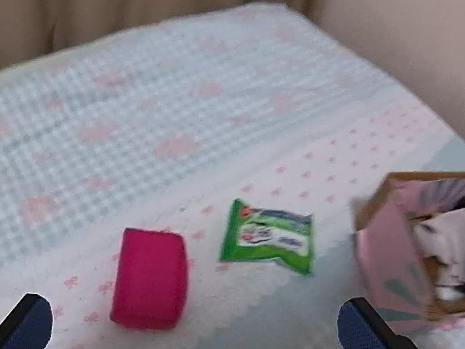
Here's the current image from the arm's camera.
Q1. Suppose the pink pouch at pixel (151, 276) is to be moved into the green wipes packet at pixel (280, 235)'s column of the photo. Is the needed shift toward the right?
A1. yes

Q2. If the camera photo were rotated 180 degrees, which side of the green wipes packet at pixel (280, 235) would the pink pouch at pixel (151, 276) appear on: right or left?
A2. right

